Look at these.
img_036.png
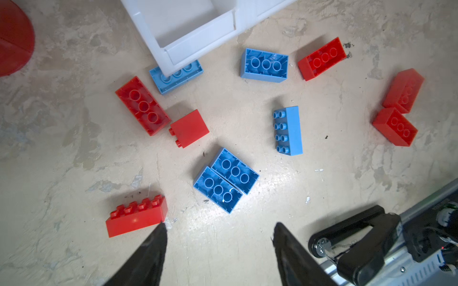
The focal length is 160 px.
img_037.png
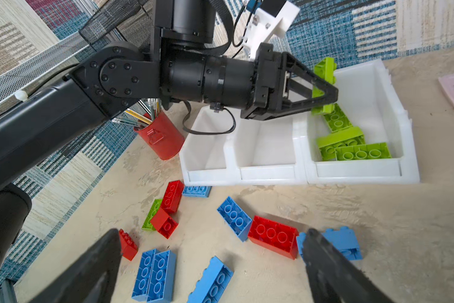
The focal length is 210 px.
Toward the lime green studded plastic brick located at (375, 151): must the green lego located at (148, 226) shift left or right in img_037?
Right
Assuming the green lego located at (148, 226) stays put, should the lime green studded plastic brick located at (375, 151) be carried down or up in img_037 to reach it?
Down
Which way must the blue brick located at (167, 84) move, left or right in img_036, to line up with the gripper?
Right
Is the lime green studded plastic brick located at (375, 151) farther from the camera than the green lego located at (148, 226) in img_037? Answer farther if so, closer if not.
Closer
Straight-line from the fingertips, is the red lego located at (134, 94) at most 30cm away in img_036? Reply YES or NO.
YES
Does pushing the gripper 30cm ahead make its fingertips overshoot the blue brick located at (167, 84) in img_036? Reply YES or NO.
YES
